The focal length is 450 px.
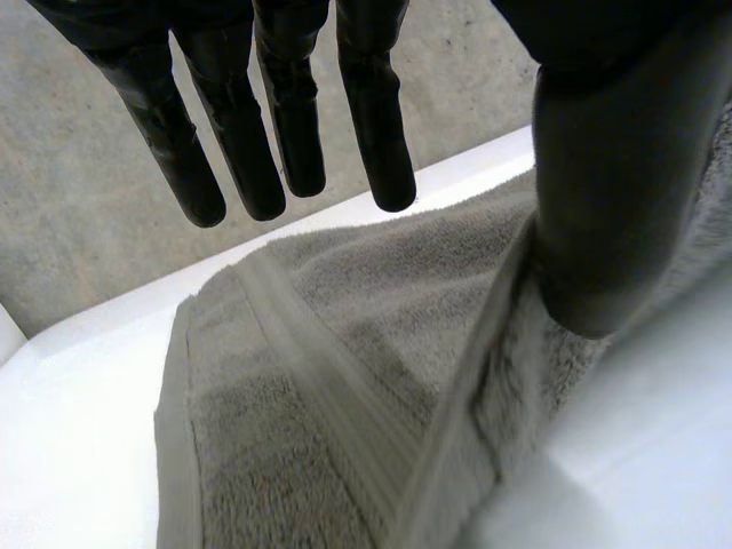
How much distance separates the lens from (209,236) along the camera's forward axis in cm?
60.4

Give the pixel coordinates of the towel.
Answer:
(344, 344)

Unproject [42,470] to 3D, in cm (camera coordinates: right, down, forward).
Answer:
(-18.7, 11.1, 25.7)

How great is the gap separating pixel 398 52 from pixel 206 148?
0.954ft

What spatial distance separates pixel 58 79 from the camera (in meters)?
0.506

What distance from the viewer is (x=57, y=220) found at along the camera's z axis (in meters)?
0.543

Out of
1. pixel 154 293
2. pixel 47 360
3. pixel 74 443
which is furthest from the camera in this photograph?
pixel 154 293

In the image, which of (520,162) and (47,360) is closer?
(47,360)

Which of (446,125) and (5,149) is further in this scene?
(446,125)

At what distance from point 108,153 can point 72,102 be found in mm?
65

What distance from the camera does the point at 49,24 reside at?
0.492 metres

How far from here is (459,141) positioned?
0.677 metres

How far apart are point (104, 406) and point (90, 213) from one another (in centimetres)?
34.6

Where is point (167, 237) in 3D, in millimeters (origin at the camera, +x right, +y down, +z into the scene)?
(-262, -54, 588)

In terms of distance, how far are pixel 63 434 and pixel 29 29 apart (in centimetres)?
45.8

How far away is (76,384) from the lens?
13.53 inches

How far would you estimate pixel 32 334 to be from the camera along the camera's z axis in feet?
1.862

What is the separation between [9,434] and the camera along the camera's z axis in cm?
31.1
